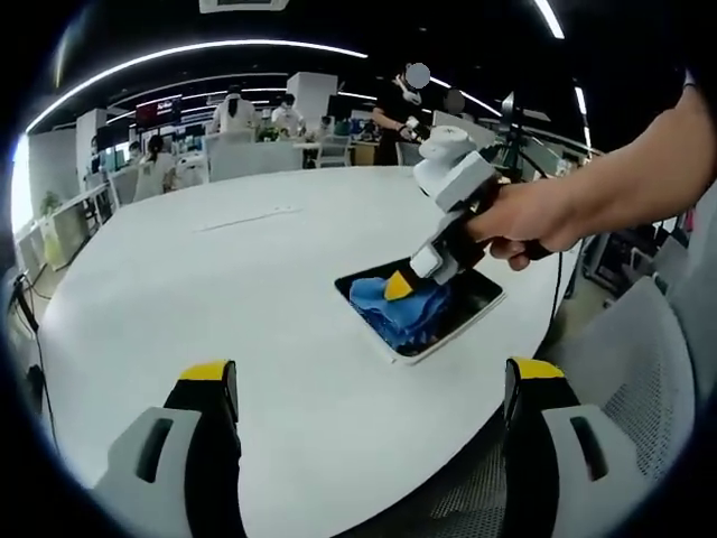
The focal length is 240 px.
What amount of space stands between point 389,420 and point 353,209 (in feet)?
1.865

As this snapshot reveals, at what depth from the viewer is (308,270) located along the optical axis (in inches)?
14.94

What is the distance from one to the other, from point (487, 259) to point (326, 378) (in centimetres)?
40.2

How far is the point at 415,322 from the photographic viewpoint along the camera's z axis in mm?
254

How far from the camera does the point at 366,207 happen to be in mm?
674

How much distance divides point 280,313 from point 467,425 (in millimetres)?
255

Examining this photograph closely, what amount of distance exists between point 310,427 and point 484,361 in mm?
202

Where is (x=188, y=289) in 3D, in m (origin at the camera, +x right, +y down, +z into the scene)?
(-0.294, 0.035, 0.311)

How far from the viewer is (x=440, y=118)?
98.9 cm

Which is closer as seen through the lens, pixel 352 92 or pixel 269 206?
pixel 269 206

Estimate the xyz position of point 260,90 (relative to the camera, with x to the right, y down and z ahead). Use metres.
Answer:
(-2.377, -3.969, 3.796)

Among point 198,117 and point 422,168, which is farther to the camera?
point 198,117

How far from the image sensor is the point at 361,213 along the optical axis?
0.627m

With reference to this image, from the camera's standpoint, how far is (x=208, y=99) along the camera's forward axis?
3.226 meters

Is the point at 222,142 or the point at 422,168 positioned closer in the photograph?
the point at 422,168

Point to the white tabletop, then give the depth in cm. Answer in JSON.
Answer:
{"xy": [224, 314], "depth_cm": 27.8}

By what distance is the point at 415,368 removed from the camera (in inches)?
9.23

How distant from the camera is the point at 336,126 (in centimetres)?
349.7
